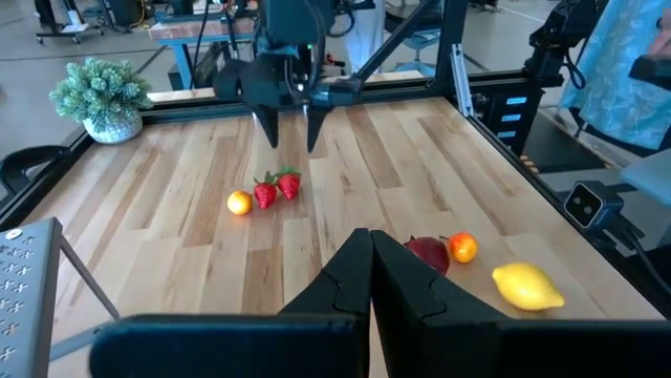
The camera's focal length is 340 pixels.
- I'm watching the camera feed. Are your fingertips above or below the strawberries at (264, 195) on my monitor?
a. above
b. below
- b
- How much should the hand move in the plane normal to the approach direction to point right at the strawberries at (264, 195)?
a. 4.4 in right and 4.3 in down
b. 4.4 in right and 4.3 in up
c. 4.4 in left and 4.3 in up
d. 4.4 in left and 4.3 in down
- d
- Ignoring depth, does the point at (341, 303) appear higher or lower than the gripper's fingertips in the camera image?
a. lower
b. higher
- a
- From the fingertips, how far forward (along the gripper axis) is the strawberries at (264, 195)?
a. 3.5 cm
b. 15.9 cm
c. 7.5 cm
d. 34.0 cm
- d
